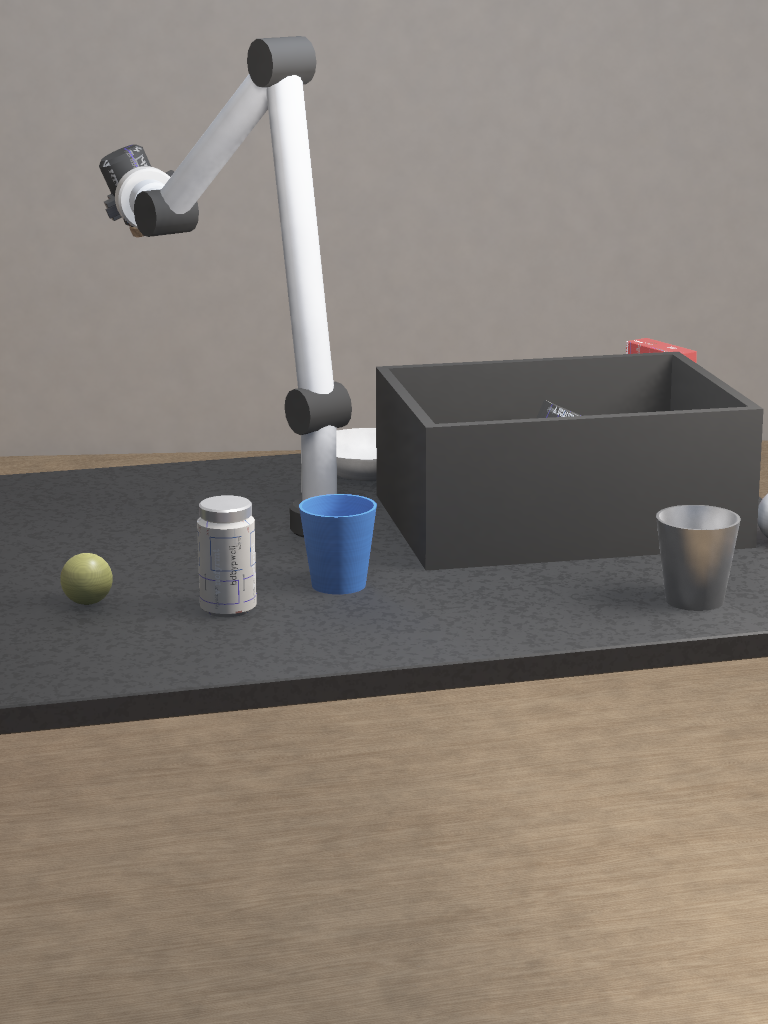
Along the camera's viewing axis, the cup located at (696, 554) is 2.19m out.
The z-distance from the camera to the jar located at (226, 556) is 2.18m.
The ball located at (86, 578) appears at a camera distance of 2.21m.
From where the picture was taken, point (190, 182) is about 2.46m away.
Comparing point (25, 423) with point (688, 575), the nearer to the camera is point (688, 575).
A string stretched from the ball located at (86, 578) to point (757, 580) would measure 0.75m.
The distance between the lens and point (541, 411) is 2.56m.
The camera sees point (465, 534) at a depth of 2.35m.
